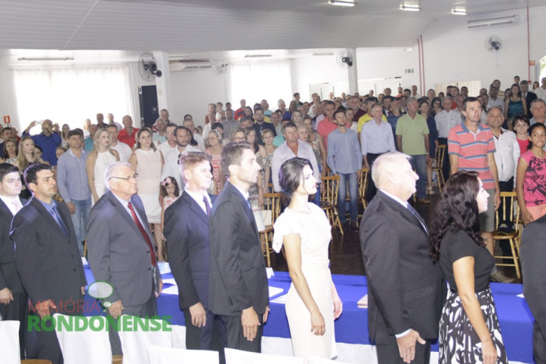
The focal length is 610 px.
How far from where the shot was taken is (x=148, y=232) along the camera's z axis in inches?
152

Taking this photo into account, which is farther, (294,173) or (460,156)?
(460,156)

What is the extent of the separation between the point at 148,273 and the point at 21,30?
7531mm

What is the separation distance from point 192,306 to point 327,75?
18.8m

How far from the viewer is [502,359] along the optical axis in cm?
269

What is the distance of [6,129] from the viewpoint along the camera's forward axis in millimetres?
10194

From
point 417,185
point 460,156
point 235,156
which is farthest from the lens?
point 417,185

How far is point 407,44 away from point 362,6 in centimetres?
606

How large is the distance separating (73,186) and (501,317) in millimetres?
5323

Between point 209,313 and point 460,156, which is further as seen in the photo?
point 460,156

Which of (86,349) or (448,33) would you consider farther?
(448,33)

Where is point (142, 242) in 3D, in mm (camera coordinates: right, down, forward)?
(-774, 360, 3650)

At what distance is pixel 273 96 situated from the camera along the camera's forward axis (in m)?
21.8

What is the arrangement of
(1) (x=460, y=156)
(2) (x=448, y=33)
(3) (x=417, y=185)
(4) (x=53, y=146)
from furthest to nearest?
(2) (x=448, y=33) → (4) (x=53, y=146) → (3) (x=417, y=185) → (1) (x=460, y=156)

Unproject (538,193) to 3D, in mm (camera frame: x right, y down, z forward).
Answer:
(2115, 93, 4895)

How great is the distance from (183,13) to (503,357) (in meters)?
10.0

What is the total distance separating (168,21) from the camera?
37.8ft

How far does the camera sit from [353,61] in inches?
684

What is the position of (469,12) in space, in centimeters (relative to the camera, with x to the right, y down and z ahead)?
(548, -473, 1711)

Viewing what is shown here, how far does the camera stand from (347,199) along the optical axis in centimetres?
811

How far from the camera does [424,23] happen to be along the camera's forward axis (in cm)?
1845

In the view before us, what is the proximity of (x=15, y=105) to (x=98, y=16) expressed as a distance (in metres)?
6.24

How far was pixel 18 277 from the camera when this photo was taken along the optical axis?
14.3 ft
